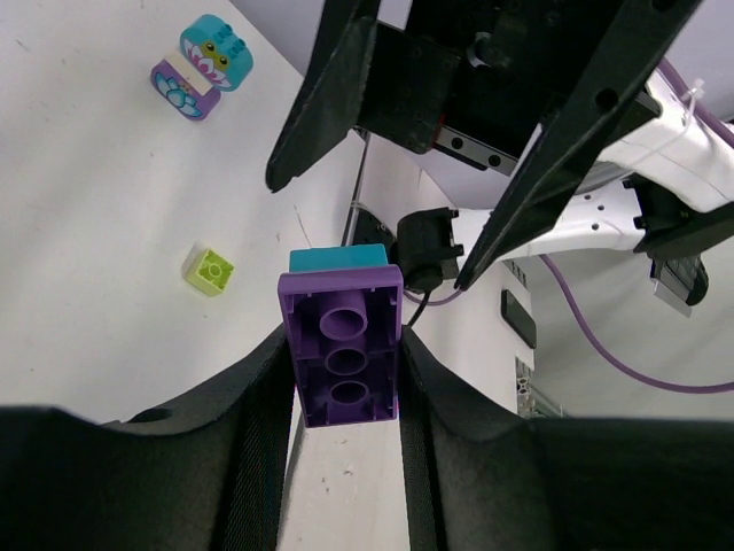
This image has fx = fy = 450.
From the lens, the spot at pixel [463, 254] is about 492 mm away.
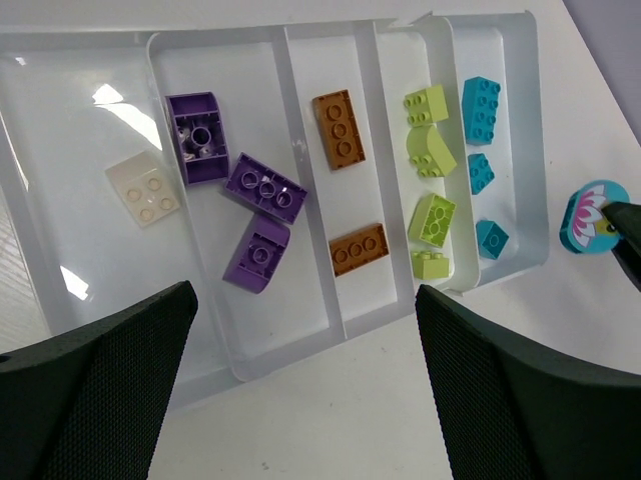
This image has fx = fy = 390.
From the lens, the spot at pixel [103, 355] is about 88 mm away.
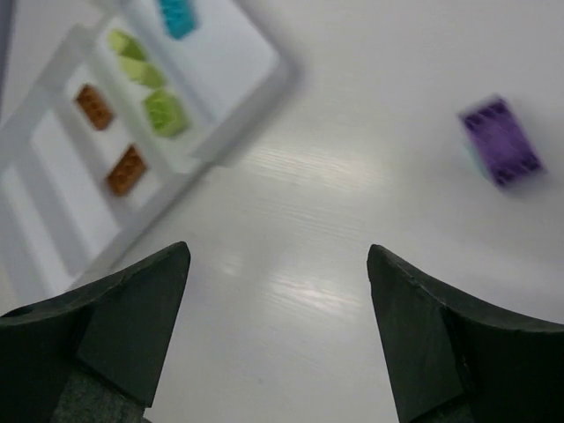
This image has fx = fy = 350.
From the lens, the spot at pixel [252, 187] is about 370 mm away.
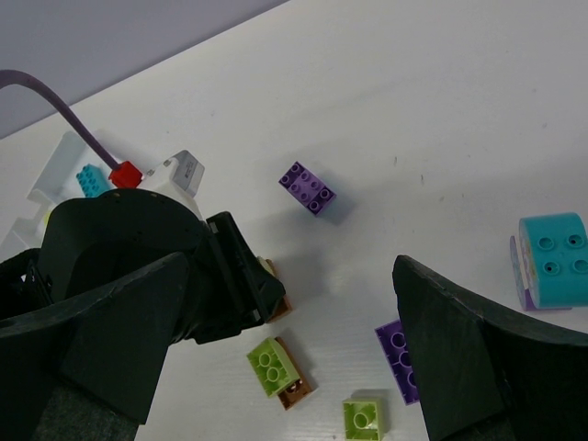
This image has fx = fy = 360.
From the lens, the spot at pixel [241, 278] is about 281 mm away.
